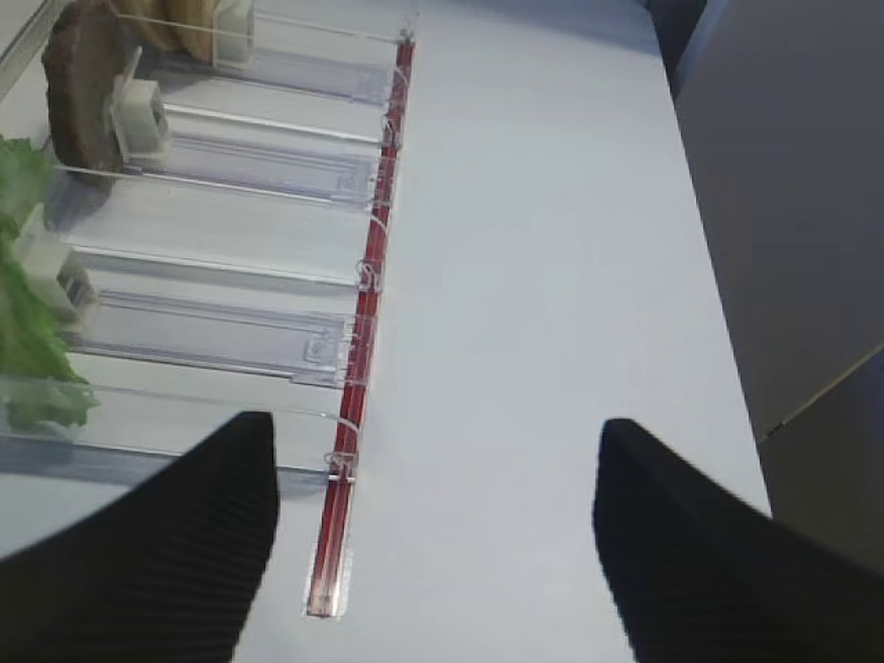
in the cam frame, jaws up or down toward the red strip Nudge it down.
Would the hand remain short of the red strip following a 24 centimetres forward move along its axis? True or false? False.
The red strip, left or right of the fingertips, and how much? 4.7 centimetres to the left.
